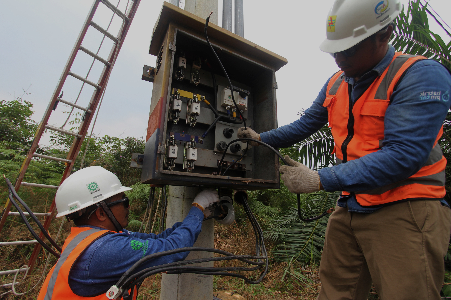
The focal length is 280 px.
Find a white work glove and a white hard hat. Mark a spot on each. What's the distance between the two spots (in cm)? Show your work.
White work glove: at (299, 177), depth ≈ 100.4 cm
White hard hat: at (86, 189), depth ≈ 104.6 cm
Gap in the image plane ≈ 78.9 cm
Depth gap = 104.6 − 100.4 = 4.2 cm
Total distance = √(gap in the image plane² + depth gap²) = √(78.9² + 4.2²) = 79.0 cm
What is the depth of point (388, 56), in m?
0.951
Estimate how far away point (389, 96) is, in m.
0.898
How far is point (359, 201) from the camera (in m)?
0.952
